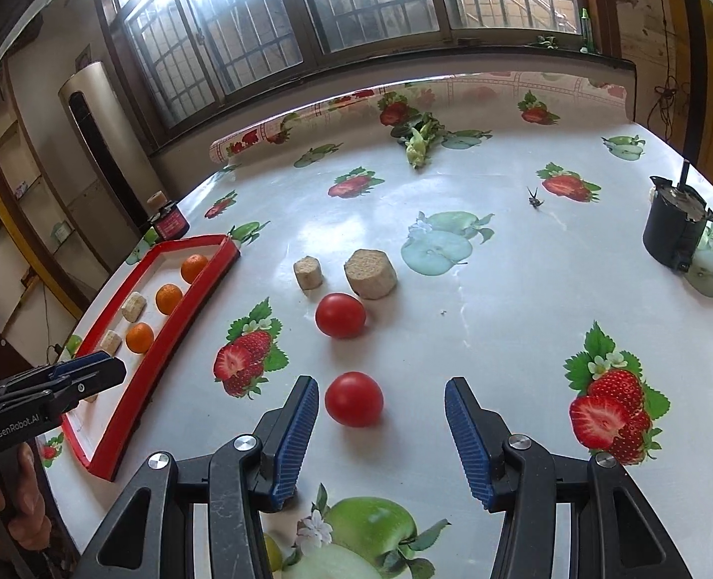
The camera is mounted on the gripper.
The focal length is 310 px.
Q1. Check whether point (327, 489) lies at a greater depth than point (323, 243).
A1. No

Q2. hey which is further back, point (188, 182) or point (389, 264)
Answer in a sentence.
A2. From the camera's viewpoint, the farther of point (188, 182) and point (389, 264) is point (188, 182).

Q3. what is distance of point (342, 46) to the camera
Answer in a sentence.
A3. The picture puts point (342, 46) at a depth of 1128 mm.

